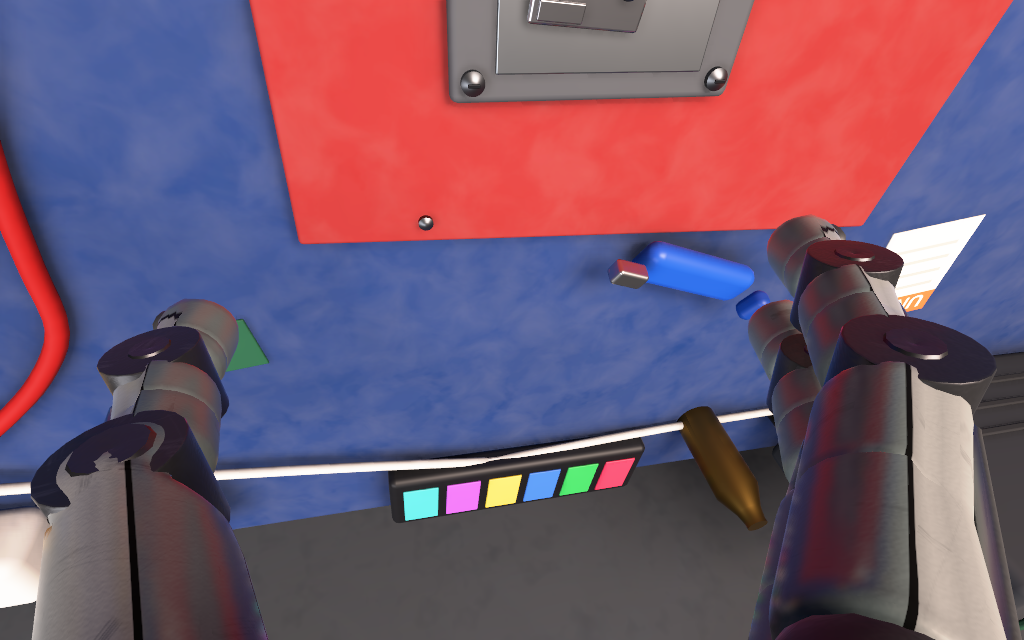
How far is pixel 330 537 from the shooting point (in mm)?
1082

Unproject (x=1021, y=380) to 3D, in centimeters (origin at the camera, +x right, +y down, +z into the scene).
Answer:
(79.2, 9.4, 77.9)

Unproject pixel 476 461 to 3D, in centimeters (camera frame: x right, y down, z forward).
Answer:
(-4.7, 18.7, 66.1)

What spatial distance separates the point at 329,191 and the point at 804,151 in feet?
1.34

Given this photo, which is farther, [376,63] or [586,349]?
[586,349]

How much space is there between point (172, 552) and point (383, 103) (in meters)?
0.33

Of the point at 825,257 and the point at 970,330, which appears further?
the point at 970,330

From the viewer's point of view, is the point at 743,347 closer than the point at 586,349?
No

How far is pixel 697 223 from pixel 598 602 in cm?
88.8

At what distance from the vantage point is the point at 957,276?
0.66 meters

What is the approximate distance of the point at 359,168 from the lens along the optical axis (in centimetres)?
36.7

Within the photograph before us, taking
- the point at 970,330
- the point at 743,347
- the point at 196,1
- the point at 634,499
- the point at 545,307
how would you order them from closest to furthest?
the point at 196,1
the point at 545,307
the point at 743,347
the point at 970,330
the point at 634,499

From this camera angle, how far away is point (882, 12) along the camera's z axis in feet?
1.23

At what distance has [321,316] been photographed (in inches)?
18.39

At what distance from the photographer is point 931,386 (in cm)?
6.3

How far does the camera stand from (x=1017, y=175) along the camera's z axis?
55.0cm

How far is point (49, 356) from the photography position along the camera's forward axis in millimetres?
412

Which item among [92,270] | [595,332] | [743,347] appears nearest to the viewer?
[92,270]

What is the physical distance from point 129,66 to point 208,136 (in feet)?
0.18

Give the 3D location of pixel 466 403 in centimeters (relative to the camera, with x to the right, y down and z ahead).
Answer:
(-5.5, 10.1, 60.5)

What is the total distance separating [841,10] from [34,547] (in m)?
0.90

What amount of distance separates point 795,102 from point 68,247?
57.7 cm

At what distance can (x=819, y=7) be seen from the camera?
1.189ft
